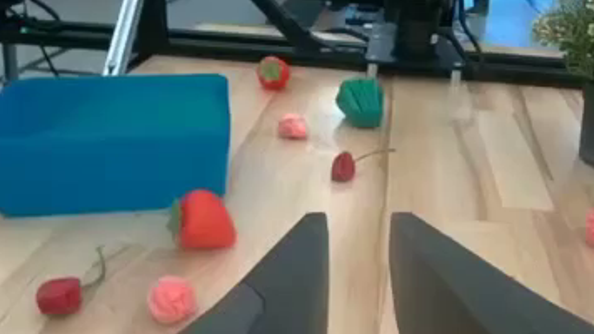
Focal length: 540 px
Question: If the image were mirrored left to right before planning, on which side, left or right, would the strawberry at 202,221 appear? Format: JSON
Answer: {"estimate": "right"}

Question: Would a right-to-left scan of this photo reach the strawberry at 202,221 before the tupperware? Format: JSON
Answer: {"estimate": "yes"}

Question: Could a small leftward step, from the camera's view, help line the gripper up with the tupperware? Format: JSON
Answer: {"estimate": "yes"}

